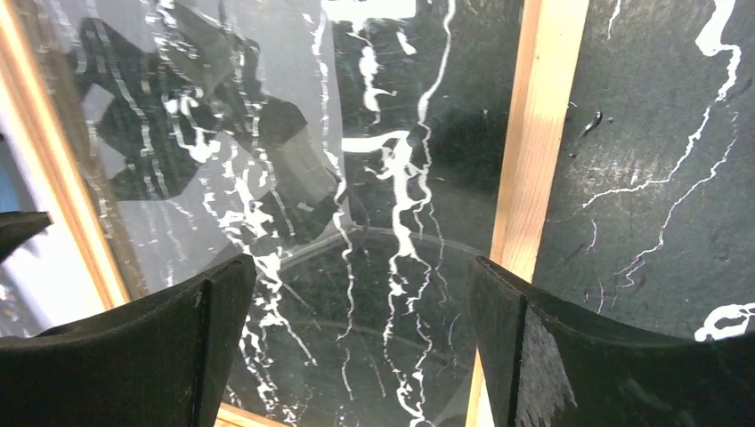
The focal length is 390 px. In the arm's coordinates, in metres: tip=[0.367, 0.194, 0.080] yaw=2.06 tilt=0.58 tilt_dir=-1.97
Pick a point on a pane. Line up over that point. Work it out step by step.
Pane: at (292, 135)
Going straight down, the gripper lands at: (406, 204)
Gap right in the image ≈ -0.064 m
Gap up in the image ≈ 0.032 m
Image right, in the arm's axes = (cos(yaw), sin(yaw)) = (cos(2.06), sin(2.06)) = (-0.470, 0.883)
Image up, in the arm's axes = (-sin(yaw), cos(yaw)) = (-0.883, -0.470)
Move = gap right × image right + gap up × image up = -0.064 × (-0.470, 0.883) + 0.032 × (-0.883, -0.470) = (0.002, -0.072) m
Goal = tip + move = (0.367, 0.194) + (0.002, -0.072) = (0.369, 0.122) m
Distance to move = √(0.002² + (-0.072)²) = 0.072 m
Lined up before moving (within 0.02 m)? 0.072 ≥ 0.02, so no
